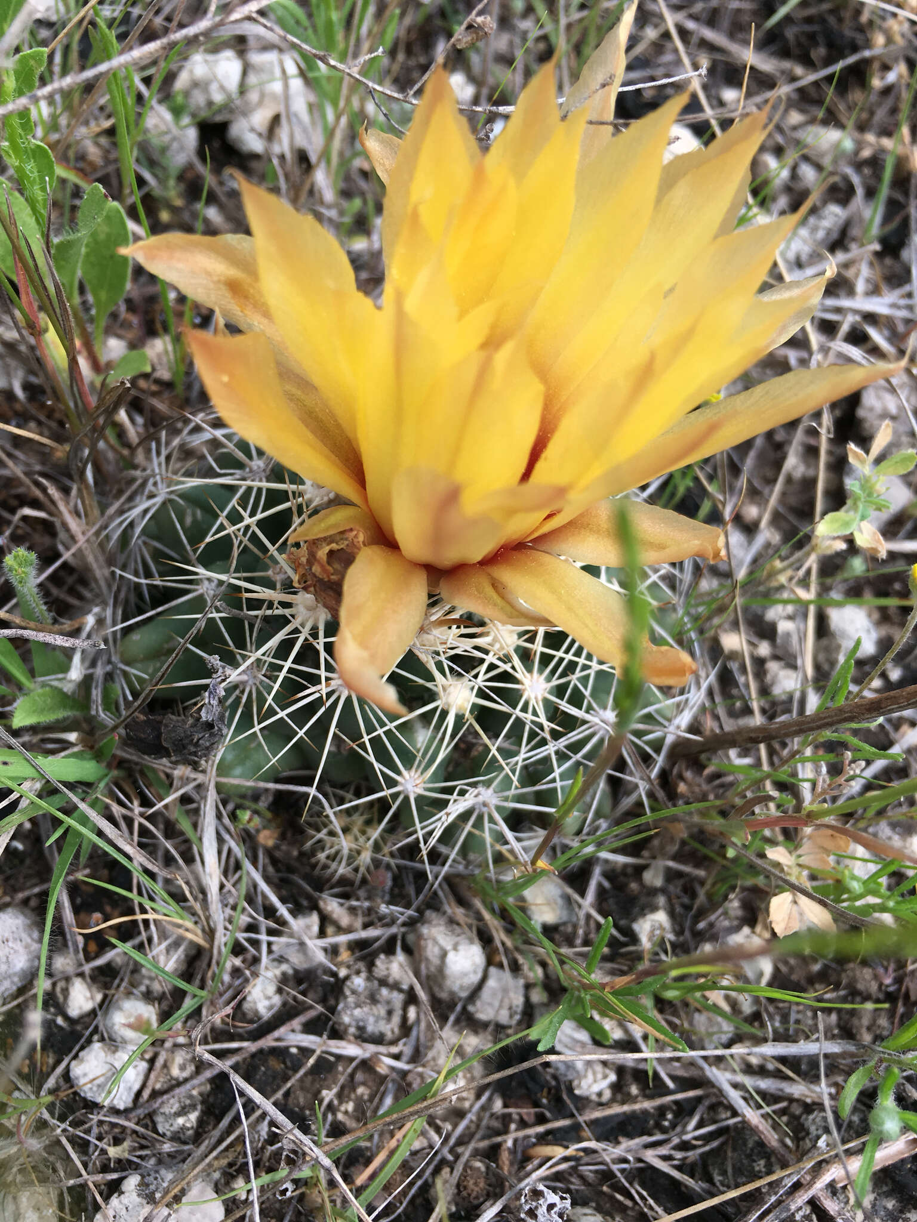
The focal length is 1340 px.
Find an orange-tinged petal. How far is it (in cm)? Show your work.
Location: (736, 422)
Endpoints: (584, 490), (902, 366)
Span in pixels = √((902 − 584)² + (490 − 366)²) = 341 px
True span ≈ 3.0 cm
Depth = focal length × true span ÷ span in pixels = 1340 × 3.0 ÷ 341 = 11.8 cm
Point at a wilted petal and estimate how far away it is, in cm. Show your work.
Location: (584, 611)
Endpoints: (501, 555), (688, 679)
Span in pixels = √((688 − 501)² + (679 − 555)²) = 224 px
True span ≈ 2.0 cm
Depth = focal length × true span ÷ span in pixels = 1340 × 2.0 ÷ 224 = 12.0 cm
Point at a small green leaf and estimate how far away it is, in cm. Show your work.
Location: (107, 263)
Endpoints: (99, 342), (113, 199)
Span in pixels = √((113 − 99)² + (342 − 199)²) = 144 px
True span ≈ 1.9 cm
Depth = focal length × true span ÷ span in pixels = 1340 × 1.9 ÷ 144 = 17.7 cm
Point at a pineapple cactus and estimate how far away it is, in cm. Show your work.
Location: (294, 688)
Endpoints: (113, 531), (606, 810)
Span in pixels = √((606 − 113)² + (810 − 531)²) = 566 px
True span ≈ 6.6 cm
Depth = focal length × true span ÷ span in pixels = 1340 × 6.6 ÷ 566 = 15.6 cm
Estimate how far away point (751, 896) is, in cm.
17.8
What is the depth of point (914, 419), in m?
0.213
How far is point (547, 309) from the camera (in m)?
0.124
